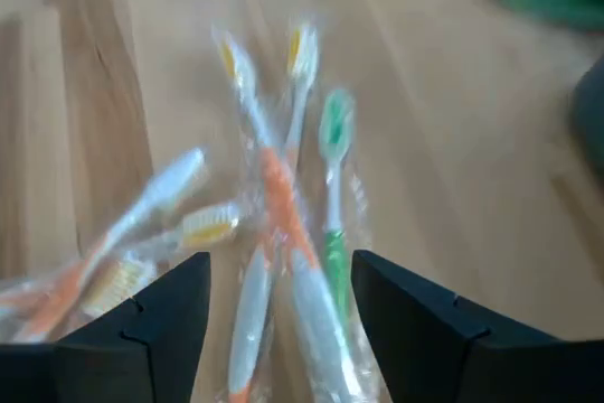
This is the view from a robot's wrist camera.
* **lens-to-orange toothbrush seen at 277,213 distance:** 16.2 cm
